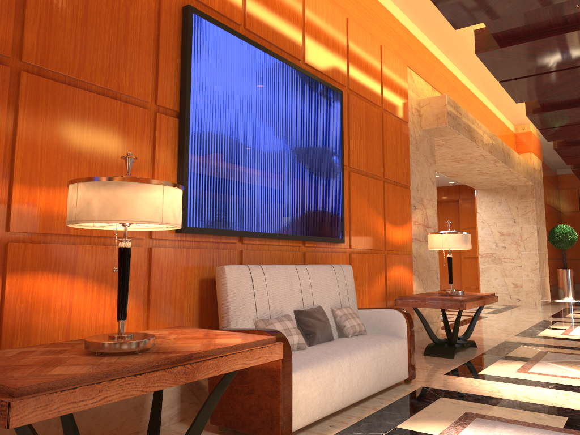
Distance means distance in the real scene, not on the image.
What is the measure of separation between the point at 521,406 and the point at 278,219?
210cm

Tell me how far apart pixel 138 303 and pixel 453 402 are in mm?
2228

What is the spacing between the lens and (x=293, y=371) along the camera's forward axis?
2.74m

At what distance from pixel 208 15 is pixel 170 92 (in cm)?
64

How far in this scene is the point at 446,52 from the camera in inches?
306

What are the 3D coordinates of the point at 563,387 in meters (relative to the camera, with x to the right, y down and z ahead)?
(2.11, 1.47, 3.87)

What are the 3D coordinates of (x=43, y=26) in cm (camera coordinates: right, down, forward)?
(-120, -83, 245)

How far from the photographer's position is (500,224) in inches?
467

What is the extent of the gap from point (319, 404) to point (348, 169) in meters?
2.59

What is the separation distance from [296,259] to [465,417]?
165 centimetres

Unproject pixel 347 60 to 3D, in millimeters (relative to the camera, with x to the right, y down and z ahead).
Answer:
(583, -1391, 5090)

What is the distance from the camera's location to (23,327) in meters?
2.27

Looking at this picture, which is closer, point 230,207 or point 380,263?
point 230,207

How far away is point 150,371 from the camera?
1760mm

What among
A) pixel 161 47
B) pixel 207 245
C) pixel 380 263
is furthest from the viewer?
pixel 380 263

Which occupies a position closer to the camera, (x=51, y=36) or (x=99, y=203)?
(x=99, y=203)

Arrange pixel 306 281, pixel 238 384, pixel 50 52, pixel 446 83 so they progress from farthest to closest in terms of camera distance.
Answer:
pixel 446 83
pixel 306 281
pixel 238 384
pixel 50 52

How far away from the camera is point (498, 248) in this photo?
1185 centimetres

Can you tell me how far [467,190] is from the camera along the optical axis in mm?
13705

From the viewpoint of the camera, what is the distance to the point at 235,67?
11.6ft

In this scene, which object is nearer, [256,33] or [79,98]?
[79,98]

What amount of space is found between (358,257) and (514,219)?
26.8ft

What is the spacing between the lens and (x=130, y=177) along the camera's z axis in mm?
1914
